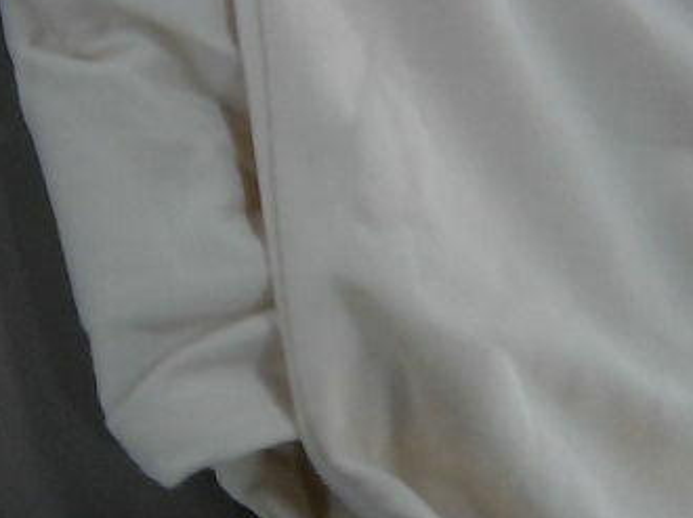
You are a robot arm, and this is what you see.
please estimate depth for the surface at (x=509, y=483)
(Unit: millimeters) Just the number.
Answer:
154
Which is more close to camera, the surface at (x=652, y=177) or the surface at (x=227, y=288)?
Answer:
surface at (x=227, y=288)
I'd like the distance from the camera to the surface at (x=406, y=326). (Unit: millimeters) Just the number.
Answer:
152
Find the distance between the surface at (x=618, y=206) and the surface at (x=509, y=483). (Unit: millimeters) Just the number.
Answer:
60
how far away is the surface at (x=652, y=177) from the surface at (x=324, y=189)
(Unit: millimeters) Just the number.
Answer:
71
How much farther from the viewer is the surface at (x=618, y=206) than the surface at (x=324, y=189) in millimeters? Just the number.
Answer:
28
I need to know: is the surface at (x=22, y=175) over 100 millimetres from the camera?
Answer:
yes
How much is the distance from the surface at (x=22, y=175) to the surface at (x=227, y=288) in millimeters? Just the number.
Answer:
50
